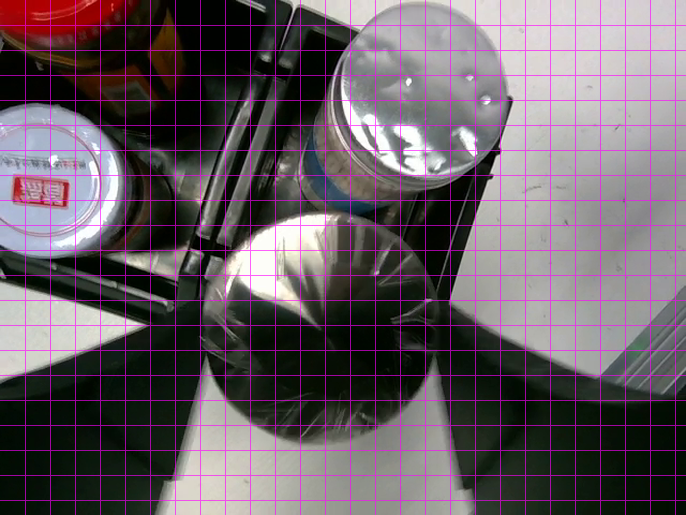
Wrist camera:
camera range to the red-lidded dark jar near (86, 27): 13.5 centimetres.
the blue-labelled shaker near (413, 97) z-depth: 13.2 centimetres.
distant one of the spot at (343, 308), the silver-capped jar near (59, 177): The silver-capped jar near (59, 177).
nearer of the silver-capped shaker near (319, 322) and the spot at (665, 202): The silver-capped shaker near (319, 322).
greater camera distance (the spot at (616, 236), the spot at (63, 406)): The spot at (616, 236).
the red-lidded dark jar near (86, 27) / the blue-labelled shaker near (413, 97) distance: 10.8 centimetres.
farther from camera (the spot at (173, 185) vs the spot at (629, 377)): The spot at (629, 377).
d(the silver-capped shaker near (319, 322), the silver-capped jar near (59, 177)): 12.9 centimetres.
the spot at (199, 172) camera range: 26.9 centimetres.
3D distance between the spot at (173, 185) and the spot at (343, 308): 19.4 centimetres.
